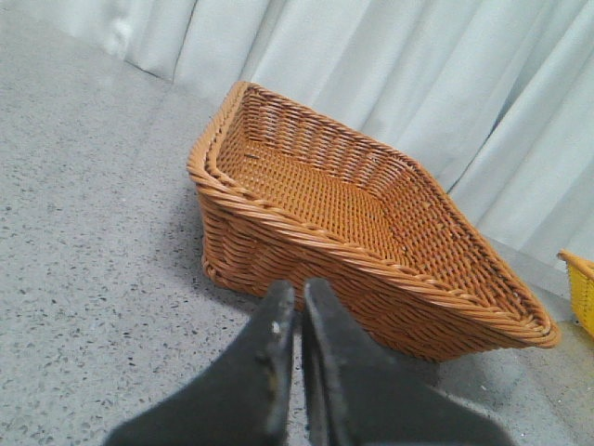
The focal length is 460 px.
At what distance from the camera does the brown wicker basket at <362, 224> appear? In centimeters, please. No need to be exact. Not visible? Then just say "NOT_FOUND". About 45 centimeters
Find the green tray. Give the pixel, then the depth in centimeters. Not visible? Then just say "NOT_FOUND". NOT_FOUND
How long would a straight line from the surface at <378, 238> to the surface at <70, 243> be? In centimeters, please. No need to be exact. About 27 centimeters
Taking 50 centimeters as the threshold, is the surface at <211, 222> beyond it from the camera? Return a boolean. False
